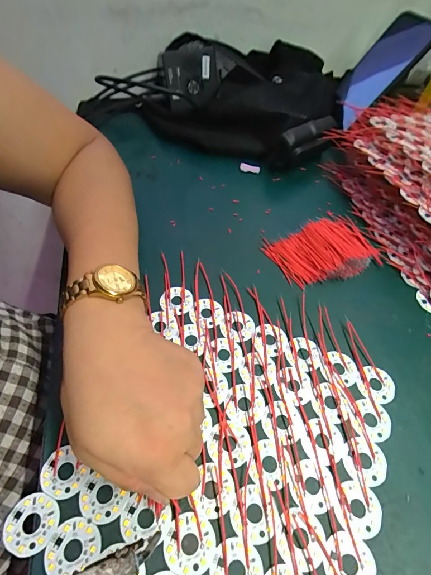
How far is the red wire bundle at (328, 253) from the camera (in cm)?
34.2
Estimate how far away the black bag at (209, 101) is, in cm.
47.0
